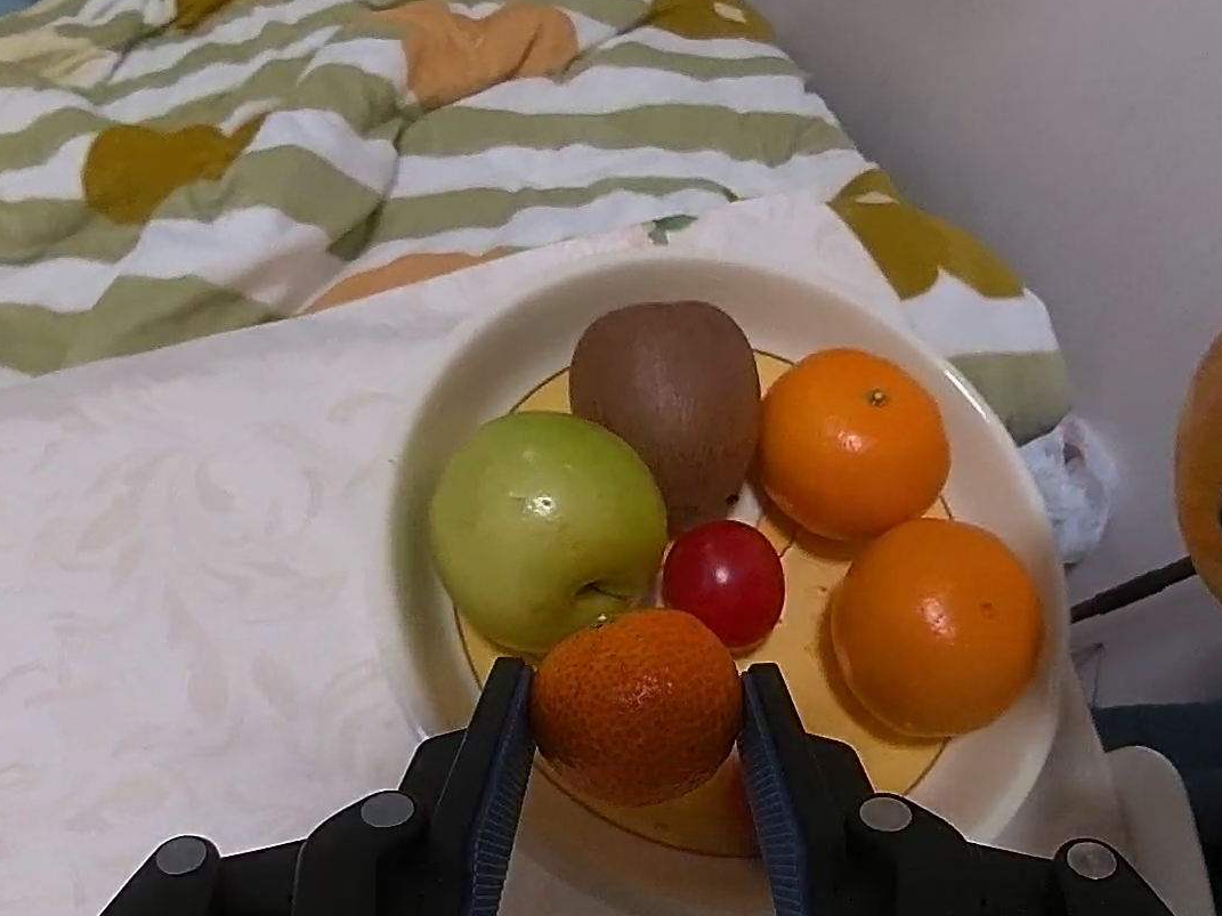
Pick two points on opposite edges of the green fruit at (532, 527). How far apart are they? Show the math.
Actual size ≈ 5.0 cm
Edges: (440, 576), (647, 468)
Size in pixels = √((647 − 440)² + (576 − 468)²) = 233 px
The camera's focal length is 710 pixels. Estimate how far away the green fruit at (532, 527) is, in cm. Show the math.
Distance = focal length × actual size ÷ size in pixels = 710 × 5.0 ÷ 233 = 15.2 cm
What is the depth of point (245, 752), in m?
0.150
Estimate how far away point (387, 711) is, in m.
0.165
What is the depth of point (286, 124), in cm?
44.2
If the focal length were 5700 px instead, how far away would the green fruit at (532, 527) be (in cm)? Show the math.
Distance = focal length × actual size ÷ size in pixels = 5700 × 5.0 ÷ 233 = 122.3 cm
